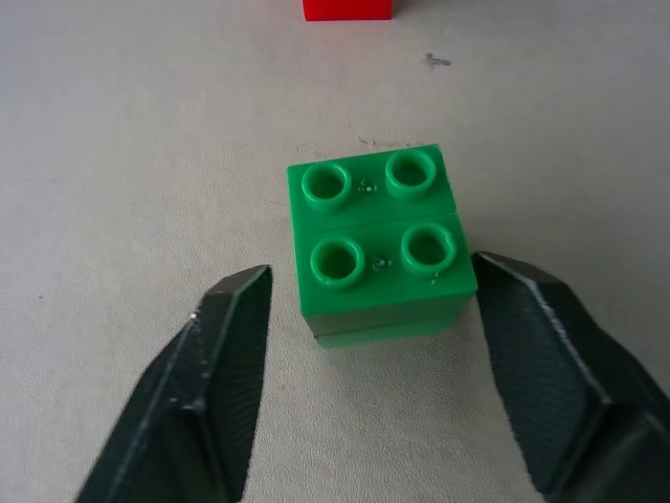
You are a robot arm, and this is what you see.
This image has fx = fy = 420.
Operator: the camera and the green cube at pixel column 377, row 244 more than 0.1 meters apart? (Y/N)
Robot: N.
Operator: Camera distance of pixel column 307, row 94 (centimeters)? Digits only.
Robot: 13.6
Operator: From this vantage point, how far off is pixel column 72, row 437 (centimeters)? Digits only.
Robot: 10.5
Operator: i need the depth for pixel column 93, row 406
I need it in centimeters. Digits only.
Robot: 10.7
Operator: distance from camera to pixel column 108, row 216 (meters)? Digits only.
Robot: 0.126
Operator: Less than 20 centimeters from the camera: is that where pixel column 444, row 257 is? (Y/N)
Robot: Y.
